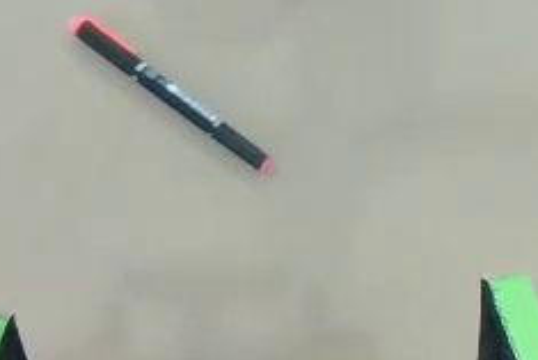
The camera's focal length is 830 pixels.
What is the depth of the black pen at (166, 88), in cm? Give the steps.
Actual size ≈ 13.9 cm
Edges: (72, 18), (272, 168)
Size in pixels = √((272 − 72)² + (168 − 18)²) = 250 px
Distance from the camera = focal length × actual size / size in pixels = 830 × 13.9 / 250 = 46.1 cm
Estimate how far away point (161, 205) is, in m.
0.44
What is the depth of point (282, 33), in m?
0.47
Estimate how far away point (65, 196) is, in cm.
44.2
